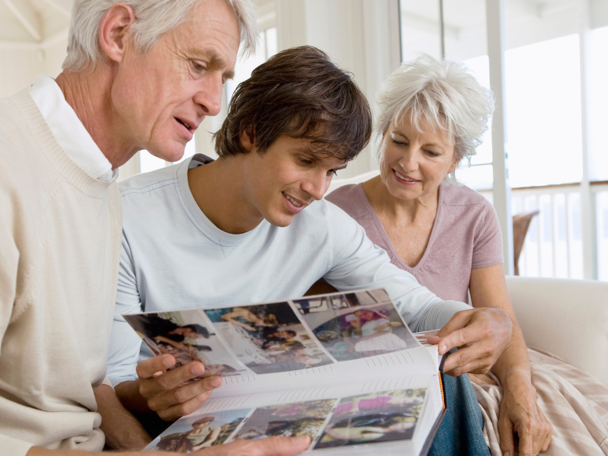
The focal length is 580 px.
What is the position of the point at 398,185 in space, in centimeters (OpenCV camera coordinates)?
(26, -12, 164)

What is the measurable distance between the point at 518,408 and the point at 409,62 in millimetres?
1061

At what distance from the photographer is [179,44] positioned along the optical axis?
81 cm

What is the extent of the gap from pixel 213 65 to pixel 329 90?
317 mm

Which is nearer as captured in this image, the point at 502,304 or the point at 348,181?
the point at 502,304

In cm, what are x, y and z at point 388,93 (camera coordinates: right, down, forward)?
(24, -39, 169)

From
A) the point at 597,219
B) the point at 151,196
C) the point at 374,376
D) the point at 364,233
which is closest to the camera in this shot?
the point at 374,376

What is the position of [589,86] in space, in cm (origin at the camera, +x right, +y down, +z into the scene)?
(196, -97, 405)

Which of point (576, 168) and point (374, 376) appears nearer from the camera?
point (374, 376)

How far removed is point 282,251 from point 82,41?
0.62m

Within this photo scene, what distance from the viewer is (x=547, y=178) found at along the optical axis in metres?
4.44

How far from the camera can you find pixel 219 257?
1.21m

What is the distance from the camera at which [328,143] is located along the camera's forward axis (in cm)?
111

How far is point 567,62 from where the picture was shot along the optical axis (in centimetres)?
419

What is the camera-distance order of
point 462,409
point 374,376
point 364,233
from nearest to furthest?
1. point 374,376
2. point 462,409
3. point 364,233

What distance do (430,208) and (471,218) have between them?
0.40 ft

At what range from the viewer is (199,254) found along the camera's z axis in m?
1.19

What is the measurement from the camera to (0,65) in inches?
282

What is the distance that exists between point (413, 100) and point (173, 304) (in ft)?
2.92

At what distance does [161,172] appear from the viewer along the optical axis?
4.16 feet

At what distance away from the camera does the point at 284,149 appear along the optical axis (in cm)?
112

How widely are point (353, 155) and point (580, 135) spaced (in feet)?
11.6

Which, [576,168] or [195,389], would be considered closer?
[195,389]
